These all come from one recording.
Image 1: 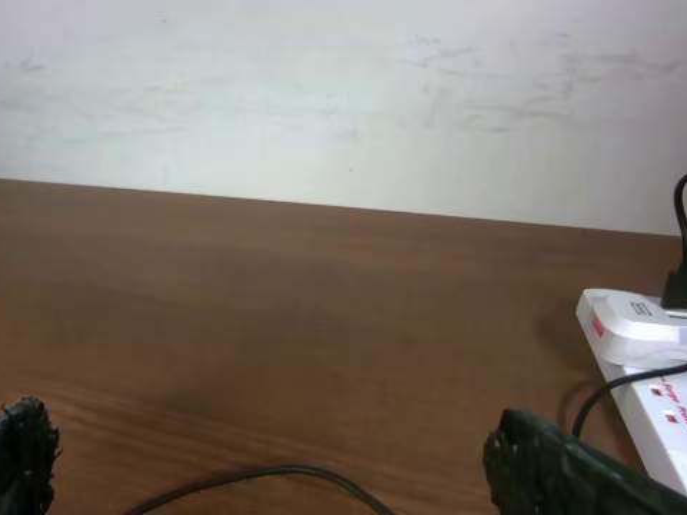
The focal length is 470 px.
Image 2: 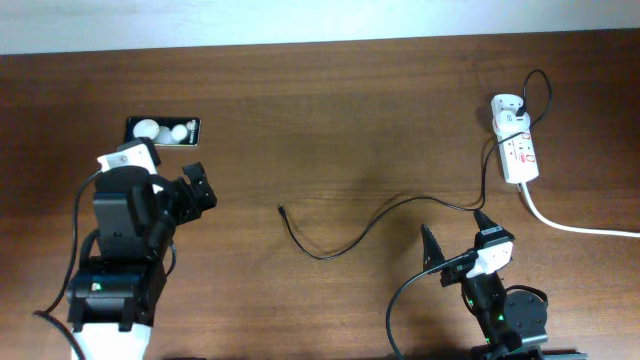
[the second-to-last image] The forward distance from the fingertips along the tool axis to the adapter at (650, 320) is 19.0 centimeters.
